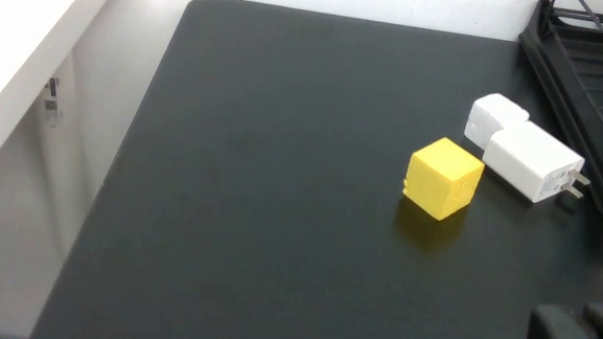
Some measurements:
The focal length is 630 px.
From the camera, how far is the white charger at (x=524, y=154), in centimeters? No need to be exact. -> 47 cm
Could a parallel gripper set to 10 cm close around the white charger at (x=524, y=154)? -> yes
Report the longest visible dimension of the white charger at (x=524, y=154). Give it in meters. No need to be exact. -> 0.08 m
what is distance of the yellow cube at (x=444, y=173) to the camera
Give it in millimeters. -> 422 mm
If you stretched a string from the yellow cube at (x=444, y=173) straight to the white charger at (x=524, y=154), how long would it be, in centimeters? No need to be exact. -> 8 cm
